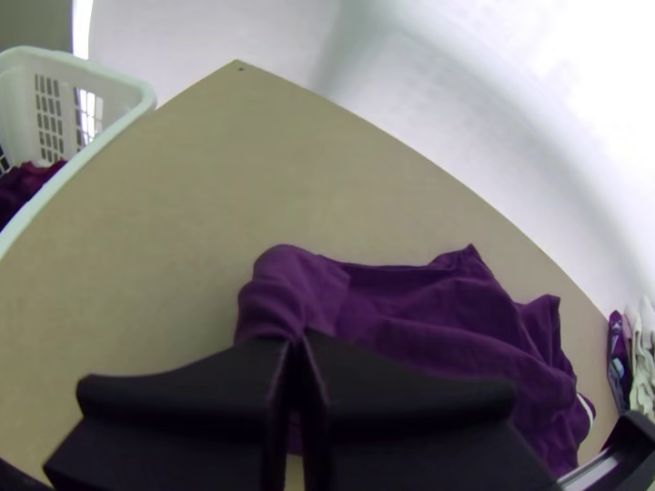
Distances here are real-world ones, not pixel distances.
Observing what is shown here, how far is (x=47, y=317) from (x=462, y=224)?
1.443ft

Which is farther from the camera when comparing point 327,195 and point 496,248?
point 496,248

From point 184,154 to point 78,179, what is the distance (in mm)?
103

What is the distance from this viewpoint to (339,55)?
0.428m

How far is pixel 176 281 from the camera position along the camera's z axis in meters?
0.200

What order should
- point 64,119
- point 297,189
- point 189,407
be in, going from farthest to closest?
point 64,119 > point 297,189 > point 189,407

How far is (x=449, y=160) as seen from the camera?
0.513 meters

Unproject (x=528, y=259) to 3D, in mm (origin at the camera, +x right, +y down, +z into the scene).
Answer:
(321, 20, 425)

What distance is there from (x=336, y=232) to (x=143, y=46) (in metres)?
0.540

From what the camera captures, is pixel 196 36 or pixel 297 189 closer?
pixel 297 189

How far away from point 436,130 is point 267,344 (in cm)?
50.0

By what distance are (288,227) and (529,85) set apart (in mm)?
431

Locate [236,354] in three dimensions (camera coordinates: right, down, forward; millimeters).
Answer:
(-22, 26, 71)

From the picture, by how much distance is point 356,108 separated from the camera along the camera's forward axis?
0.493m

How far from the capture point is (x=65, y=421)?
0.117m

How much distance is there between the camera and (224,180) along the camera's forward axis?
0.866 feet

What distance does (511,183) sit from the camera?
500 mm

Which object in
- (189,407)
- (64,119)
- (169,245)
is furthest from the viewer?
(64,119)

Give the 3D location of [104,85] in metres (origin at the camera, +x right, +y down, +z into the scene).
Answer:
(-0.288, -0.218, 0.297)

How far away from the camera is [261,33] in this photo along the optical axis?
16.23 inches

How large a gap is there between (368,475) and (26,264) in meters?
0.254

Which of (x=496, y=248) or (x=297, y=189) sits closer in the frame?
(x=297, y=189)

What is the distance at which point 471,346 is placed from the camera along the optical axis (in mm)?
225
